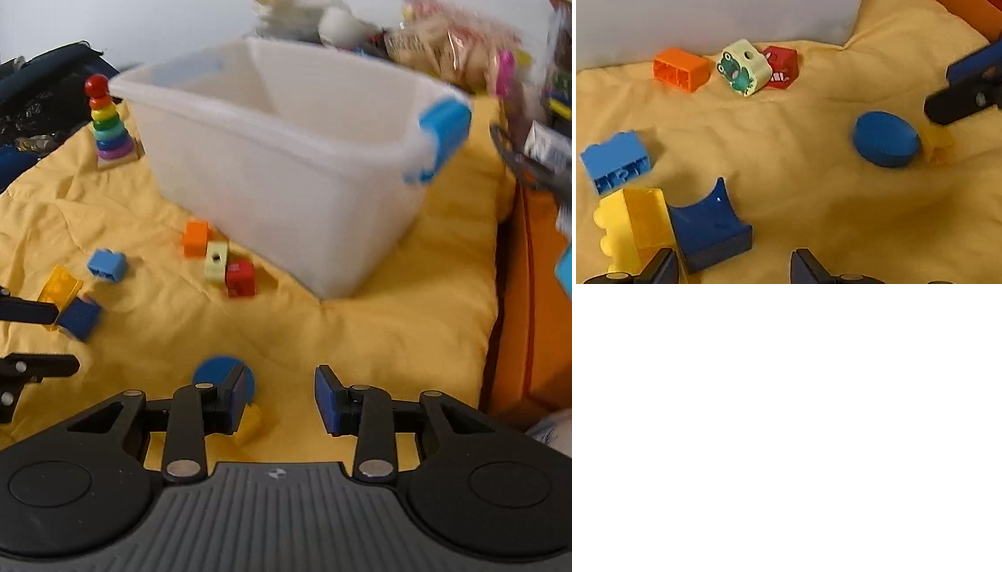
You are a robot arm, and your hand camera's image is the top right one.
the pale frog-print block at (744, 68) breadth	28 mm
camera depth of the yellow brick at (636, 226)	142 mm
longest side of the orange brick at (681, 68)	38 mm
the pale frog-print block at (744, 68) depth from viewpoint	231 mm
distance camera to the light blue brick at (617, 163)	191 mm
